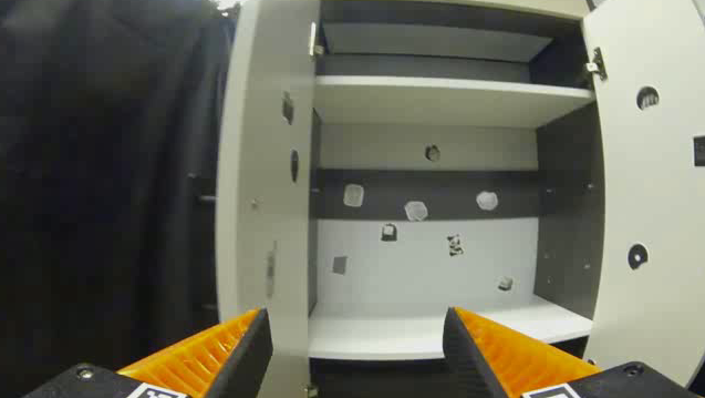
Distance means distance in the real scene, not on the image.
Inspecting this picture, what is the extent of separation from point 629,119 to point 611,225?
0.177 metres

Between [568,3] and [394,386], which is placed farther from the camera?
[394,386]

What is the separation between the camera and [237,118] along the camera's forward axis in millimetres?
216

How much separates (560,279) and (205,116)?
3.423 feet

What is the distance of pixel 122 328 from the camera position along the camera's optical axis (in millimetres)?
653

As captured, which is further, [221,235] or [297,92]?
[297,92]

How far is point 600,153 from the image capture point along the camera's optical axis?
45.6cm

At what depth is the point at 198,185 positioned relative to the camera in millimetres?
968

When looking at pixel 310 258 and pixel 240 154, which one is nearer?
pixel 240 154

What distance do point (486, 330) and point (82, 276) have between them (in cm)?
73.3

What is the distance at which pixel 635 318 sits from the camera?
1.075ft

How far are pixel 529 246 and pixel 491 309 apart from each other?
0.177 m

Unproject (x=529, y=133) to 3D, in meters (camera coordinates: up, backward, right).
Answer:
(0.151, -0.686, 0.385)

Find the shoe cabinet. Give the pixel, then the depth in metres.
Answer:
(444, 118), 0.639 metres

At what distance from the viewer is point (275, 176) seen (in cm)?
30.0

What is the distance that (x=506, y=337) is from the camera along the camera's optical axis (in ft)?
0.376

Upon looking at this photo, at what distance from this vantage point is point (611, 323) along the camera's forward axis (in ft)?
1.247

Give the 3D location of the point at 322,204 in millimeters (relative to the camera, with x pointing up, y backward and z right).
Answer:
(-13, -708, -60)
